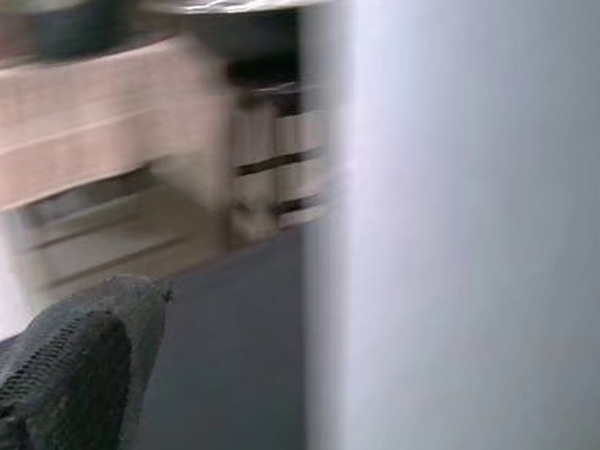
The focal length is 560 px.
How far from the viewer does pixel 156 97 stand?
1.032m

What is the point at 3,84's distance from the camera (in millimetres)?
899

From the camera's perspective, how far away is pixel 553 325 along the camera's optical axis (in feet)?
0.199

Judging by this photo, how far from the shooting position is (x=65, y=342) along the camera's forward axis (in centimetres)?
7.2

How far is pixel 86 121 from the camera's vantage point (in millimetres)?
983

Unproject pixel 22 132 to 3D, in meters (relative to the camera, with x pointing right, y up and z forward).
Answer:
(-0.468, 0.156, 0.939)

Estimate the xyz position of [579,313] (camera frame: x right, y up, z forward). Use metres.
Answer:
(0.030, -0.009, 0.059)

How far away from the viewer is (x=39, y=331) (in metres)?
0.074

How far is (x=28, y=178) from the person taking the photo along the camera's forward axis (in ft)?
3.188

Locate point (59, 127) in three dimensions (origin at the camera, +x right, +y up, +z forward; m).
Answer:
(-0.417, 0.169, 0.964)

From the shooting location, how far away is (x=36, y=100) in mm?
932

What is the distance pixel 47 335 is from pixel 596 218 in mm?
67

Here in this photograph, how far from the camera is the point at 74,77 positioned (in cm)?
94.6
